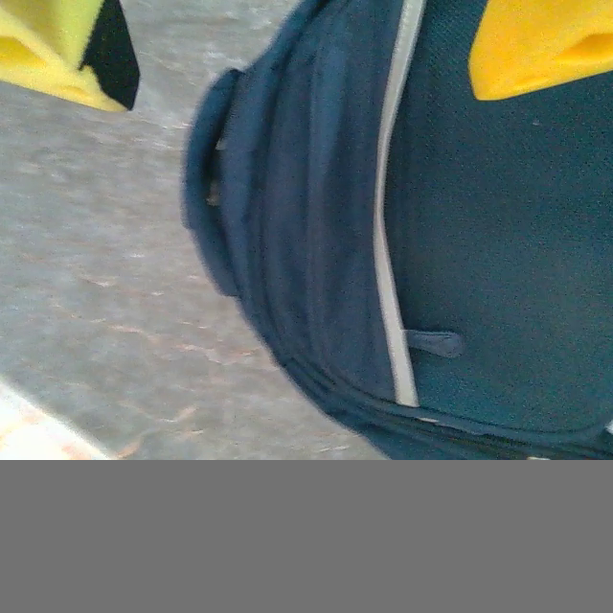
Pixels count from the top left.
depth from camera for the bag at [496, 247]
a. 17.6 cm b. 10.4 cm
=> a
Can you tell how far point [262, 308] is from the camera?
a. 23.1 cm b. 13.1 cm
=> a
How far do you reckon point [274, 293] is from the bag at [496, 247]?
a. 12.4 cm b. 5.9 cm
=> a
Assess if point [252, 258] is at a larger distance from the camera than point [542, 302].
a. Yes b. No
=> a
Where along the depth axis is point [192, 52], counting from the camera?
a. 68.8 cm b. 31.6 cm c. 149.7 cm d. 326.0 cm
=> b
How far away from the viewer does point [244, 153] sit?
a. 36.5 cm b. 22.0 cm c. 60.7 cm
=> b
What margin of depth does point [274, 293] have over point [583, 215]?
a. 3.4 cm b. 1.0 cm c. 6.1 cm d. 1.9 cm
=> c
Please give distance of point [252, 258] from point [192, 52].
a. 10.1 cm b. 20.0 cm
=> b
